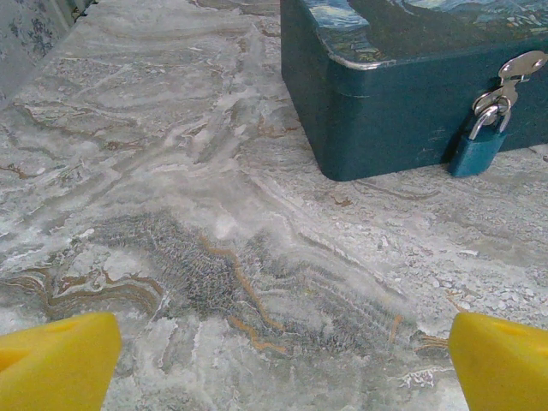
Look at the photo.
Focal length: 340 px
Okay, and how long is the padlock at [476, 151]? Estimated 4.7 centimetres.
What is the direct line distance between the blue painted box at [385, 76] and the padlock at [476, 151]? Roughly 7.9 centimetres in a straight line.
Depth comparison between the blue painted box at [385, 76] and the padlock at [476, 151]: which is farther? The padlock is farther.
